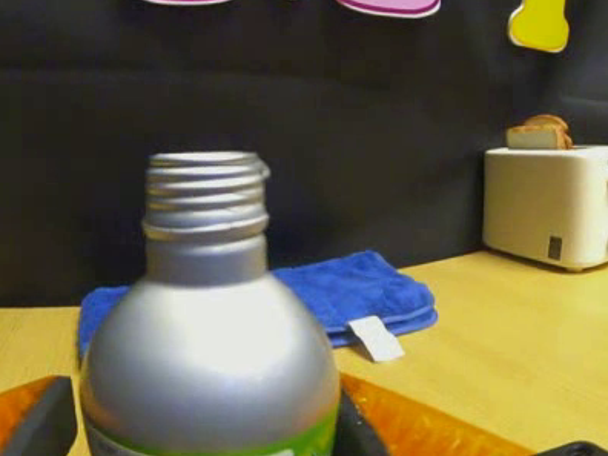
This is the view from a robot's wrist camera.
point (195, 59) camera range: 0.41 m
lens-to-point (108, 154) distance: 0.42 m
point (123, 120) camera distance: 0.41 m
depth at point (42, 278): 0.45 m
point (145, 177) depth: 0.45 m
